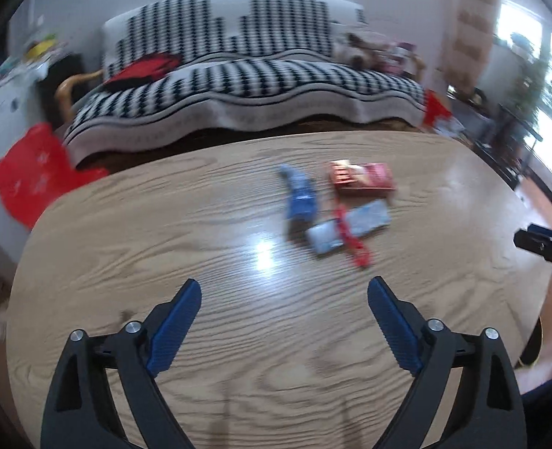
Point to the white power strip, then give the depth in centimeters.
not visible
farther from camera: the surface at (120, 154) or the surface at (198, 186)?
the surface at (120, 154)
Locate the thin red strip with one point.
(351, 238)
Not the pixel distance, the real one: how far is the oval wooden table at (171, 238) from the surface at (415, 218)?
33.6 centimetres
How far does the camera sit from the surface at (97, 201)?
29.7 centimetres
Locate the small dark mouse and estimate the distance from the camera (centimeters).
not visible
